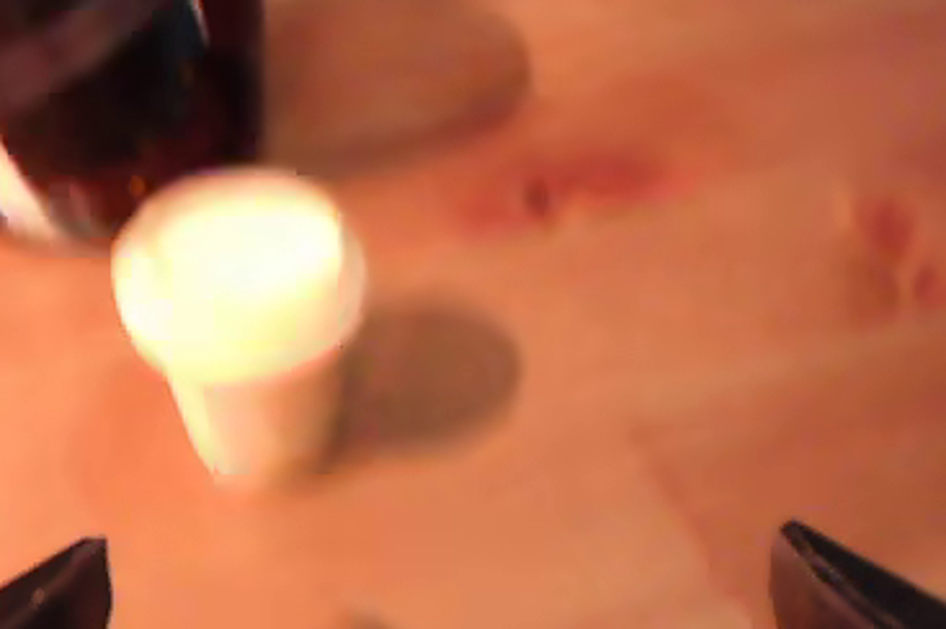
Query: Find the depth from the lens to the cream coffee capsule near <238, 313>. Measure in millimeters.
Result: 160
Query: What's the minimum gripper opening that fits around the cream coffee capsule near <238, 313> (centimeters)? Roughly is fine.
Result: 3
